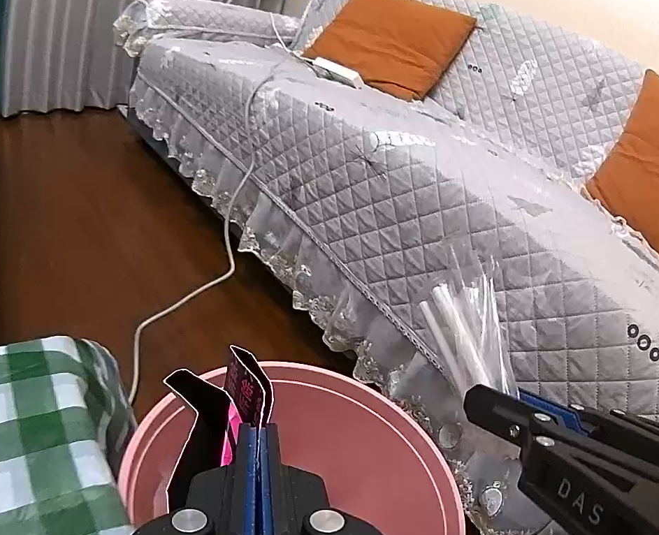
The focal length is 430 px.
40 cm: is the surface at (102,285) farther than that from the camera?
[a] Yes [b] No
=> [a] Yes
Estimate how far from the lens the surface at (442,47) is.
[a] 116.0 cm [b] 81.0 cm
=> [a] 116.0 cm
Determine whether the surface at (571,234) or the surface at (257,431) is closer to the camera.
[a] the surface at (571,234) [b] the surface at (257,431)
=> [b] the surface at (257,431)
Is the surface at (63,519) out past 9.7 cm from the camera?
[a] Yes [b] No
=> [a] Yes
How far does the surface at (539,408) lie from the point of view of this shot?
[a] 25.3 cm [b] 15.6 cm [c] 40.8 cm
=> [b] 15.6 cm
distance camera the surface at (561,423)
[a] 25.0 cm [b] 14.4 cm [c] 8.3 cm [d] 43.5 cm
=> [b] 14.4 cm
